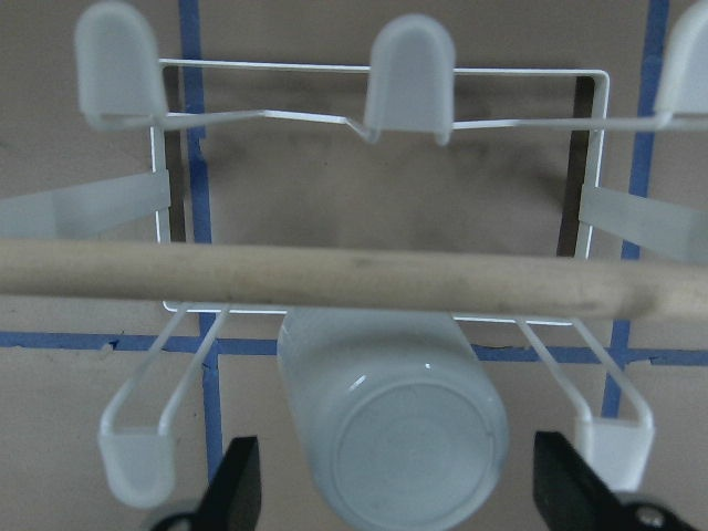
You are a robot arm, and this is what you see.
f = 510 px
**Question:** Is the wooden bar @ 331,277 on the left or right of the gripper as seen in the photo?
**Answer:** Left

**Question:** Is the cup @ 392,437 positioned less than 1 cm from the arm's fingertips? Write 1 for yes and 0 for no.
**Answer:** 0

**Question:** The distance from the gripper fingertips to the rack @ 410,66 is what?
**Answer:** 0.112 m

